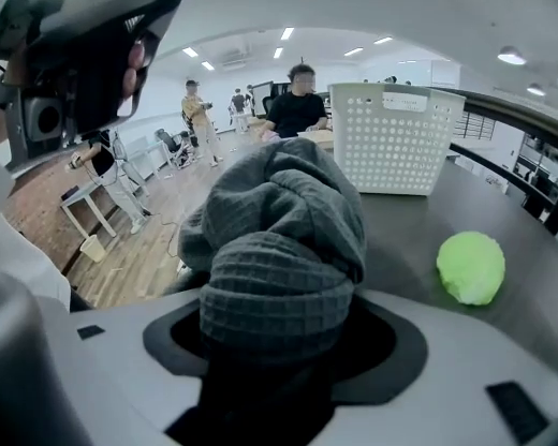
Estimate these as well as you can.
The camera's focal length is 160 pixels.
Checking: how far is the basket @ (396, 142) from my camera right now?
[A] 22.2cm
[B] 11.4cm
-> [A] 22.2cm
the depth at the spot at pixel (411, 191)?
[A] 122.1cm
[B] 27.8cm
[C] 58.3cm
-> [B] 27.8cm
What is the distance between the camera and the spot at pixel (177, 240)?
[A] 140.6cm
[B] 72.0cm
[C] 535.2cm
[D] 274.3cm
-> [A] 140.6cm
